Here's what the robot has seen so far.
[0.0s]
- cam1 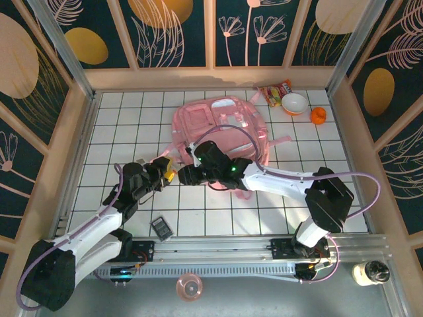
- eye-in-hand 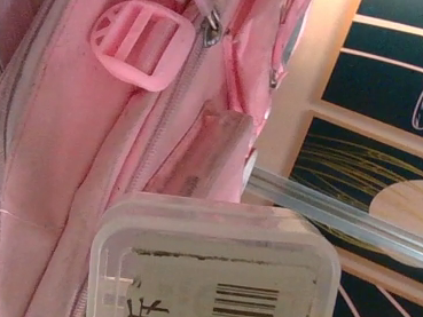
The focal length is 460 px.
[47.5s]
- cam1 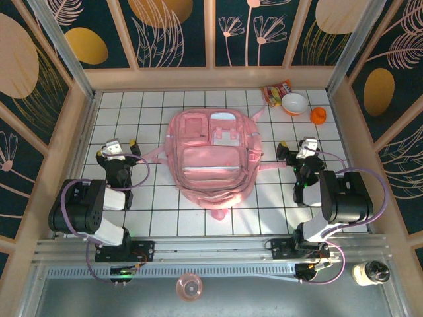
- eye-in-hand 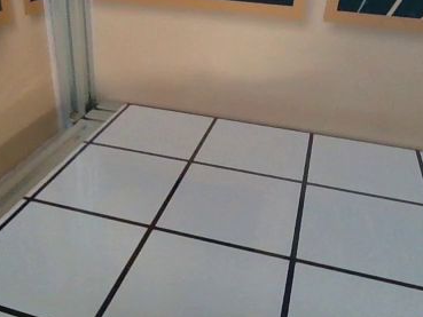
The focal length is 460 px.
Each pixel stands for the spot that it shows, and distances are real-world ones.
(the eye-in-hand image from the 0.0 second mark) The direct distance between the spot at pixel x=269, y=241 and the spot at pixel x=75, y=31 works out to 6 inches.
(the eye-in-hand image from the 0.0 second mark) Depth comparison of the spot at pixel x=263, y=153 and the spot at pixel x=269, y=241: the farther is the spot at pixel x=263, y=153.
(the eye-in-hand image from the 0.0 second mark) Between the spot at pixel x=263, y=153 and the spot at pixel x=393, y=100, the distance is 12 inches.
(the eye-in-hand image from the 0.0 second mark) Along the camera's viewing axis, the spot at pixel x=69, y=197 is 7 inches out.
